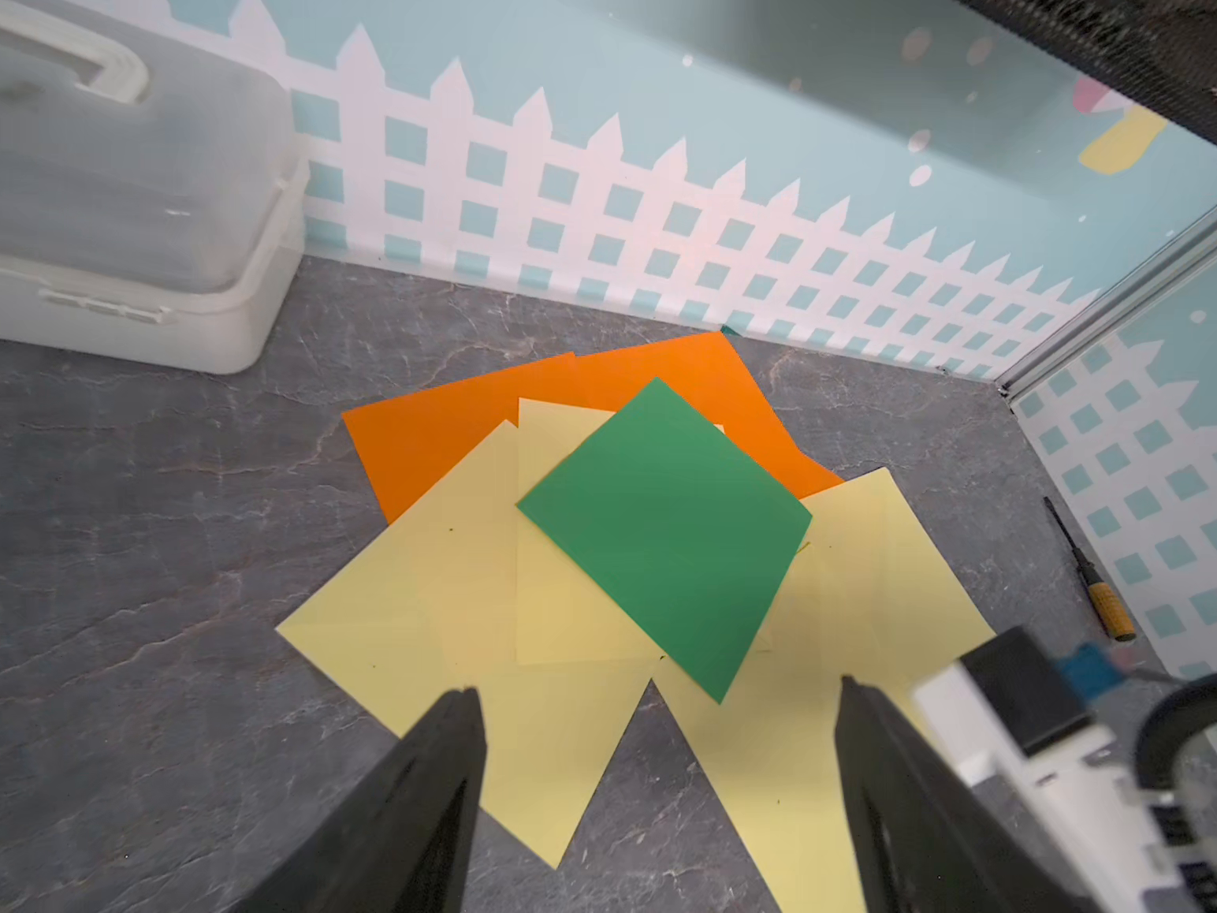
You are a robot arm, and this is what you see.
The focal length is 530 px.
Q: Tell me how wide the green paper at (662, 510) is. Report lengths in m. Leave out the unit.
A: 0.193
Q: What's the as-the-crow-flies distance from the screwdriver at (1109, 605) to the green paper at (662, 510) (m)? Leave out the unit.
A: 0.505
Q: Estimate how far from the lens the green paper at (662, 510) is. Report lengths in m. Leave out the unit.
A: 0.429
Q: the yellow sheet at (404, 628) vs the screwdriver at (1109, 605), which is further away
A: screwdriver
